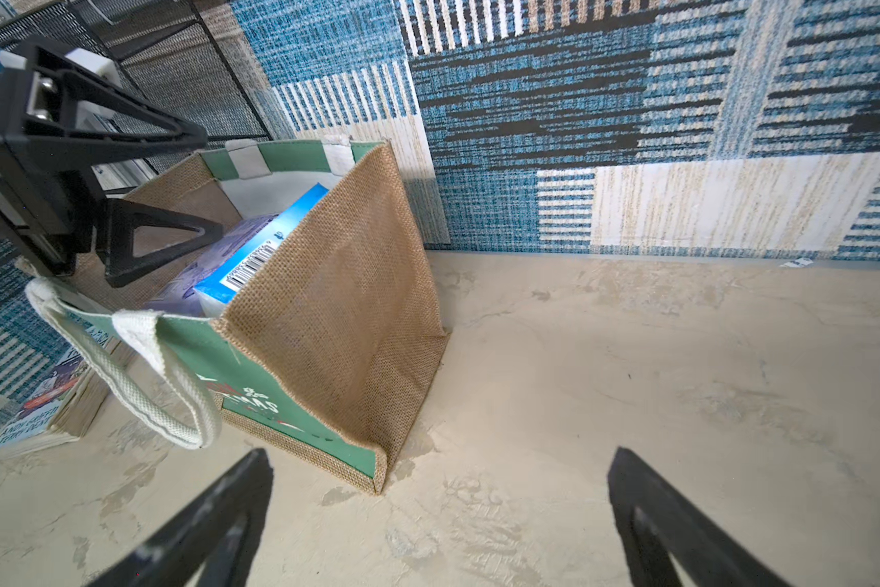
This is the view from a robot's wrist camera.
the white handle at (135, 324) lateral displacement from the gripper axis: 168 mm left
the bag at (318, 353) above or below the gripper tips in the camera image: above
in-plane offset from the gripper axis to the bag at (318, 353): 87 mm left; 65 mm down
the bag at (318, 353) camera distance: 242 mm
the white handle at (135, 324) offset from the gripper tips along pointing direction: 93 mm
